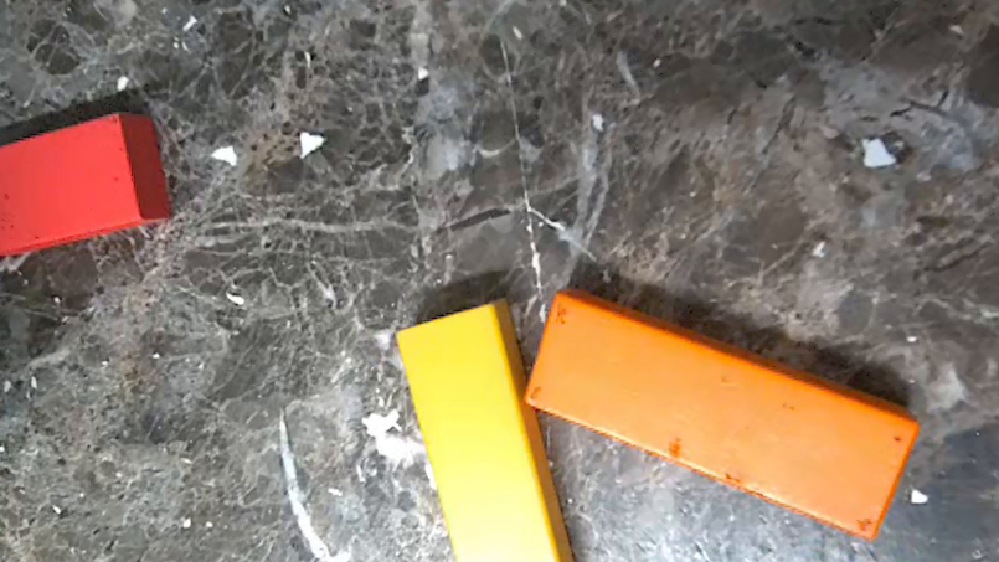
How wide do my fingers need to spread to hold the orange block at (767, 428)? (in mm) No need to be exact. Don't use digits.
twenty-nine millimetres
Can u tell how long the orange block at (767, 428) is
(in mm) No need to be exact. Don't use digits.
eighty-eight millimetres
How far is the long yellow block at (461, 356) from where the picture was taken? (in mm) No need to be exact. Don't use digits.
two hundred eighteen millimetres
What depth would a depth sensor at the camera report for the orange block at (767, 428)? (in mm) No need to be exact. Don't use digits.
one hundred ninety-eight millimetres
